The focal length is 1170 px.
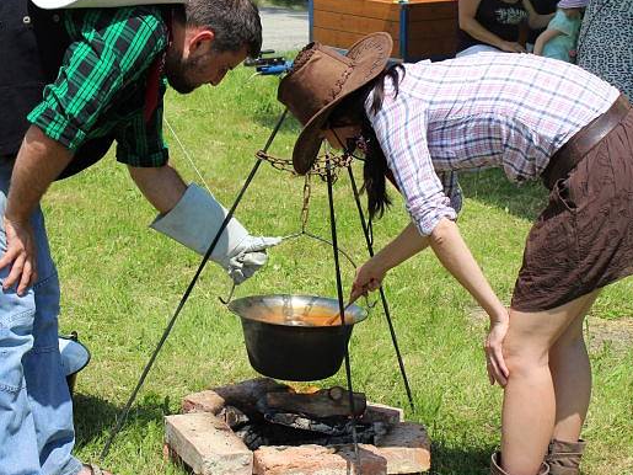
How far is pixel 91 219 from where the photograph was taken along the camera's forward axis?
689cm

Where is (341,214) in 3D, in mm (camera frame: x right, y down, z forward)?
(152, -140, 7243)

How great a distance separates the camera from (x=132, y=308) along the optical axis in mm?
5608

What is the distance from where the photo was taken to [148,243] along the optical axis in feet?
21.4

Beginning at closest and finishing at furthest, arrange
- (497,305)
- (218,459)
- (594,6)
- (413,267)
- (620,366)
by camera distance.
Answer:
(497,305) → (218,459) → (620,366) → (413,267) → (594,6)

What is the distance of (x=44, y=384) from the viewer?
3.87 metres

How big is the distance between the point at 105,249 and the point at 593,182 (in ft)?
12.3

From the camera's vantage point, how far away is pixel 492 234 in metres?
6.98

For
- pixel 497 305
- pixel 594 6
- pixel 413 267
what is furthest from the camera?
pixel 594 6

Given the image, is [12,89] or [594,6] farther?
[594,6]

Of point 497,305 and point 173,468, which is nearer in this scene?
point 497,305

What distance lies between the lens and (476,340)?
210 inches

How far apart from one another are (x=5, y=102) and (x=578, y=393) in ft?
6.41

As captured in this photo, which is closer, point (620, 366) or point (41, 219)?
point (41, 219)

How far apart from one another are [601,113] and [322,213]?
4.09 meters

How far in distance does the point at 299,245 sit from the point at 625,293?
5.83ft

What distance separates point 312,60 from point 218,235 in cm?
74

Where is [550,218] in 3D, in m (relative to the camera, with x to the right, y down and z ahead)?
(0.65, -0.05, 3.29)

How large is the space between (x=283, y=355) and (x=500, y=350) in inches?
31.3

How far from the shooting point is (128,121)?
351 centimetres

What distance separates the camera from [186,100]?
10280 mm

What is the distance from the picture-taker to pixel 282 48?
13.6m

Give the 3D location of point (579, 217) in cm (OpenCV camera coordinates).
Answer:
(72, -6, 321)
